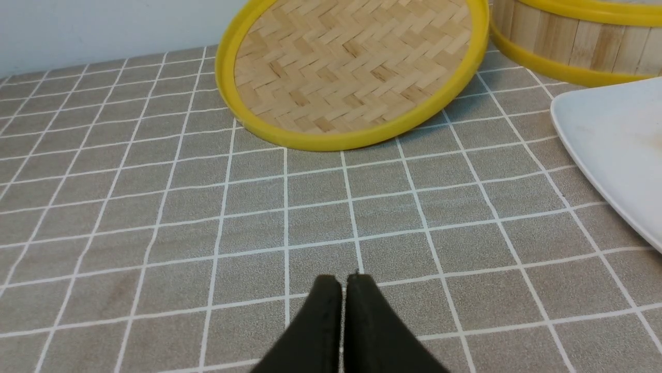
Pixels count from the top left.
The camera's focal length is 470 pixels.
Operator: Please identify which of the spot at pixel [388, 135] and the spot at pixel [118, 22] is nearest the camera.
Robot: the spot at pixel [388, 135]
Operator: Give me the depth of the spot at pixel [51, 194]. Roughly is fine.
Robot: 383mm
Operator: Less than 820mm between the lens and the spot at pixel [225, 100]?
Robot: yes
